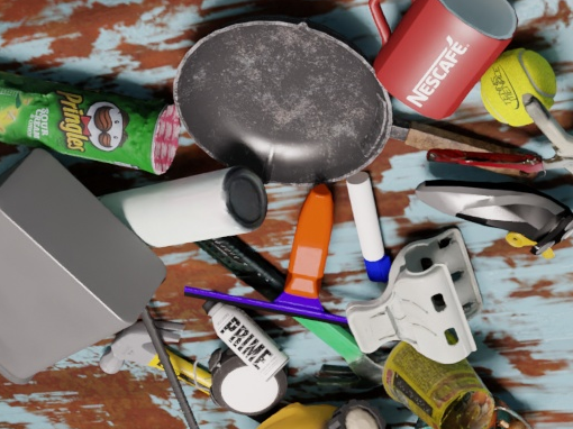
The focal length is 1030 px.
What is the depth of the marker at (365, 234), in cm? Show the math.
Opposite edges: (355, 174), (382, 282)
Real size across the line of sight ≈ 11.6 cm
Size in pixels = √((382 - 355)² + (282 - 174)²) = 111 px
Depth = focal length · real size / size in pixels = 1030 · 11.6 / 111 = 107.6 cm
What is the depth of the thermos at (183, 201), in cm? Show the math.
Opposite edges: (115, 215), (263, 185)
Real size across the line of sight ≈ 15.5 cm
Size in pixels = √((263 - 115)² + (215 - 185)²) = 151 px
Depth = focal length · real size / size in pixels = 1030 · 15.5 / 151 = 105.7 cm
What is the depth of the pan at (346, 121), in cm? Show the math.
Opposite edges: (237, 23), (498, 152)
Real size across the line of sight ≈ 27.3 cm
Size in pixels = √((498 - 237)² + (152 - 23)²) = 291 px
Depth = focal length · real size / size in pixels = 1030 · 27.3 / 291 = 96.6 cm
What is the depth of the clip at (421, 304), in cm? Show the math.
Opposite edges: (347, 307), (480, 307)
Real size across the line of sight ≈ 13.8 cm
Size in pixels = 480 - 347 = 133 px
Depth = focal length · real size / size in pixels = 1030 · 13.8 / 133 = 106.9 cm
